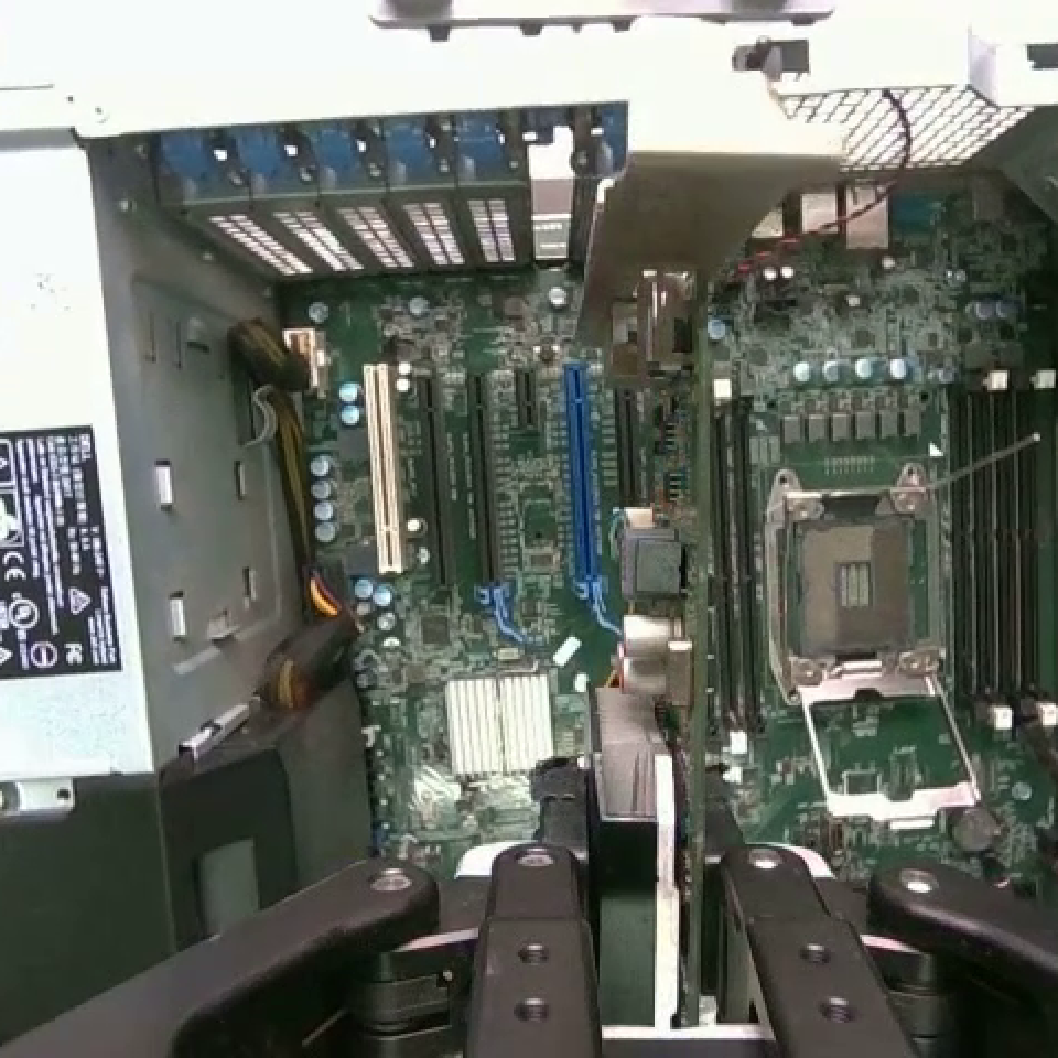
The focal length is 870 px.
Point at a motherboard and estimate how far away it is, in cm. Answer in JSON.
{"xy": [503, 494], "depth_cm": 37.0}
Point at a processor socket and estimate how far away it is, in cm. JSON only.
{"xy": [851, 552], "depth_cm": 37.6}
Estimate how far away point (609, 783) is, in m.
0.126
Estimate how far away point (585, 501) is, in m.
0.363
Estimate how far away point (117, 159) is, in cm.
23.2
